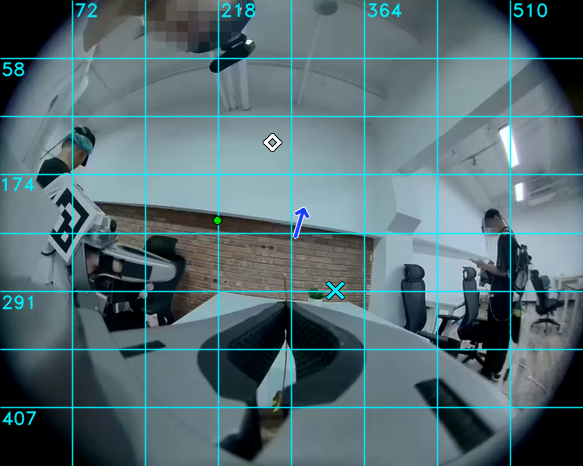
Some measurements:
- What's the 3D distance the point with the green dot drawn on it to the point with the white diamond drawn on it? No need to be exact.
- roughly 94 cm
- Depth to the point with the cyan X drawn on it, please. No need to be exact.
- roughly 120 cm
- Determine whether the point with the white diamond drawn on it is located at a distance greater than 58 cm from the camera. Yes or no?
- yes
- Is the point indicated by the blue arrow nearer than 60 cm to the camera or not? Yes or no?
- no
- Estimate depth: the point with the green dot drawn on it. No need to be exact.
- roughly 116 cm
